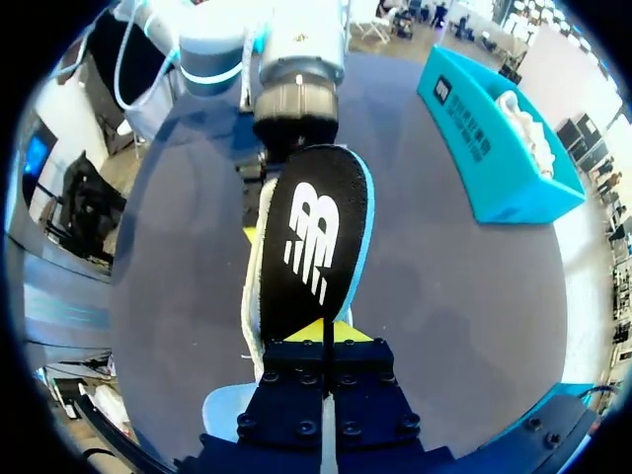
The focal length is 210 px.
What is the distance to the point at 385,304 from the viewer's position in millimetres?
231

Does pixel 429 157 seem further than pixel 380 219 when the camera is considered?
Yes

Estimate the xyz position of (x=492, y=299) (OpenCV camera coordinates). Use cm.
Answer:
(24.3, 8.5, 23.4)

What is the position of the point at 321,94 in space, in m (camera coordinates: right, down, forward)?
(-0.007, -0.120, 0.137)

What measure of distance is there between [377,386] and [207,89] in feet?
1.215

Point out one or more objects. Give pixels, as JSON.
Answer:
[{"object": "shoe", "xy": [254, 297]}, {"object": "insole", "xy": [316, 238]}]

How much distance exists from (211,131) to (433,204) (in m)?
0.413

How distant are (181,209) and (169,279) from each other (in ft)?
0.358

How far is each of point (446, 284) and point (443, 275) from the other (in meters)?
0.014

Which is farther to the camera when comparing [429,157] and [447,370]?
[429,157]

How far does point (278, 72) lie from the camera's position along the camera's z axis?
0.496 feet

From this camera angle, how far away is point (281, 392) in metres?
0.059

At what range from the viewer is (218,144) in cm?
30.1

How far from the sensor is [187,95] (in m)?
0.373

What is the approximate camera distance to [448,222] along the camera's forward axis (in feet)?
0.879

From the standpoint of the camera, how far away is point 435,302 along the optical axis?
9.17 inches

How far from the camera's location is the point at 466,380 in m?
0.196

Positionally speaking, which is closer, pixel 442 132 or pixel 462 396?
pixel 462 396
